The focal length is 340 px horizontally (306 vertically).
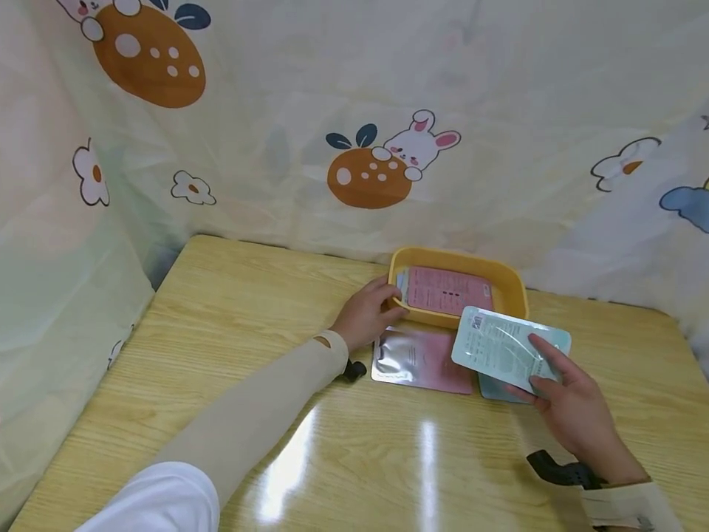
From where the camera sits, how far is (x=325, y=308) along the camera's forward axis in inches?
25.51

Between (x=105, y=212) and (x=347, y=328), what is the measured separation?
38.3 centimetres

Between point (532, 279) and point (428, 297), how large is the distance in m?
0.213

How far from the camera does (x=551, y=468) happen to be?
1.500ft

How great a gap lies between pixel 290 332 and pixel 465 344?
289 millimetres

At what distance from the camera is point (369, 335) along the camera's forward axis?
21.77 inches

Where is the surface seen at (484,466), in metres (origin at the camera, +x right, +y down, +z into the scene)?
(0.185, 0.321, 0.519)

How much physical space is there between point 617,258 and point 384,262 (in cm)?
40.1

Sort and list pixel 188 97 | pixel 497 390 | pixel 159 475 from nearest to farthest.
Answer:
pixel 159 475
pixel 188 97
pixel 497 390

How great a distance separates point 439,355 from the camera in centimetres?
61.4

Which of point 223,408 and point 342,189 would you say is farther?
point 342,189

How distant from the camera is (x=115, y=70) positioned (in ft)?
1.336

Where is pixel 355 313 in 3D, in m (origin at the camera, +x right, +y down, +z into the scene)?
(0.000, 0.085, 0.565)

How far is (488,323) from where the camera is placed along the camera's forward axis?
56.8 cm

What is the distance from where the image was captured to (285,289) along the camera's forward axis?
65.9 centimetres

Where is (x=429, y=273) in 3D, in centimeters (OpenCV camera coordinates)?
(15.0, 1.7, 72.1)

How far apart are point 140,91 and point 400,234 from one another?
0.475 meters

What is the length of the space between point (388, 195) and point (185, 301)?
42.3cm

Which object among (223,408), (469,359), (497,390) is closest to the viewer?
(223,408)

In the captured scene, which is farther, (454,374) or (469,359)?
(454,374)

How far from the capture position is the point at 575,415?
0.440m

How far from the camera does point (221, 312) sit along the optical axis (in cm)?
61.0
